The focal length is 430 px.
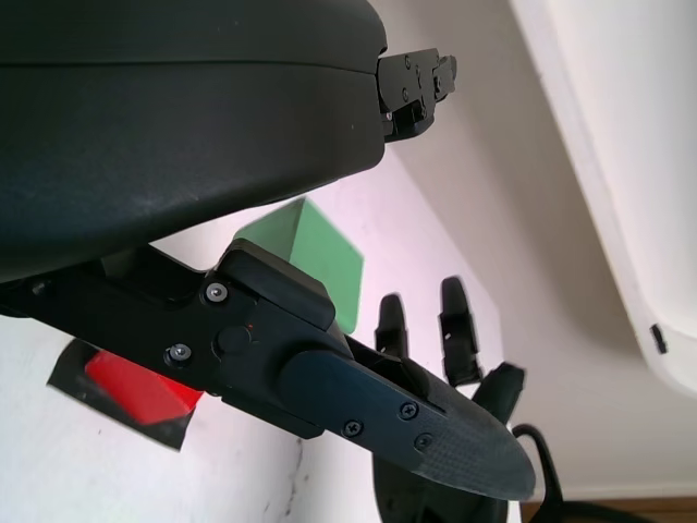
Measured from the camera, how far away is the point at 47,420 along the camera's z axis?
21.4 centimetres

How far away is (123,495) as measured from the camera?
0.237m

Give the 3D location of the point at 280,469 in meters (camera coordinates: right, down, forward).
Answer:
(-0.054, 0.170, 0.342)

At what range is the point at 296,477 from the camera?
35.5 cm

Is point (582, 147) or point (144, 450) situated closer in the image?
point (144, 450)

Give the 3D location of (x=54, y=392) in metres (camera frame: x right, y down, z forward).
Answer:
(-0.152, 0.070, 0.220)

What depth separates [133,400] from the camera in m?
0.236

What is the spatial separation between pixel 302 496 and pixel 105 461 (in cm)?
17.7

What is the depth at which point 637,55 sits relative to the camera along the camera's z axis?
1.749ft

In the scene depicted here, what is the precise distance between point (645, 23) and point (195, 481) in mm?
661

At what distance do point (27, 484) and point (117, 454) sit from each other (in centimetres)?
4.3

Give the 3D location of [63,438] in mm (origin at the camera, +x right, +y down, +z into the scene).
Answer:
(-147, 93, 219)

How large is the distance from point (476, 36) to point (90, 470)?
1.999 feet

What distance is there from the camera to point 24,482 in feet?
0.661

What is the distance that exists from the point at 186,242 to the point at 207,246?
0.062 ft

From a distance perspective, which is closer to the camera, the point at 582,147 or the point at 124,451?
the point at 124,451

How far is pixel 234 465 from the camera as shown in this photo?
305 millimetres

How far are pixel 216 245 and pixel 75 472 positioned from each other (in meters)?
0.169

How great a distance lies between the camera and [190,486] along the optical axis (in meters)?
0.273

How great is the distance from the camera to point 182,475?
270 mm
